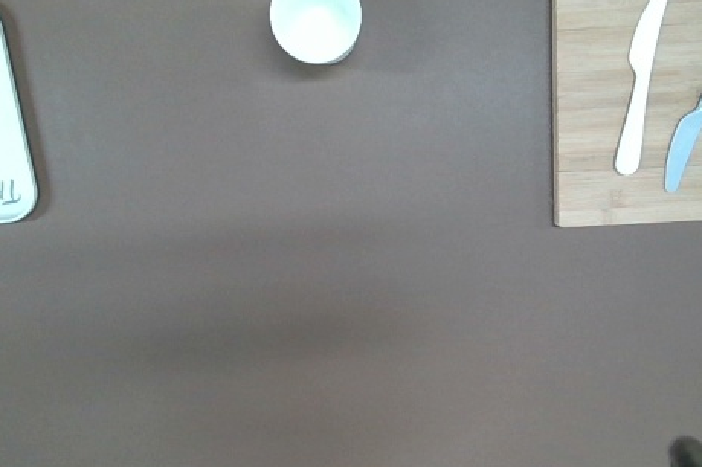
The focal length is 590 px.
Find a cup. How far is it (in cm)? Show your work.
Position in the image: (315, 8)
Endpoints: (270, 14), (360, 14)
Size in the image = 360 - 270 = 90 px
True size ≈ 7.6 cm
Depth = focal length * true size / size in the image = 590 * 7.6 / 90 = 49.8 cm
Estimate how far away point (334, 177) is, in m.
0.59
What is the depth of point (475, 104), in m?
0.58
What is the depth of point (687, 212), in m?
0.59
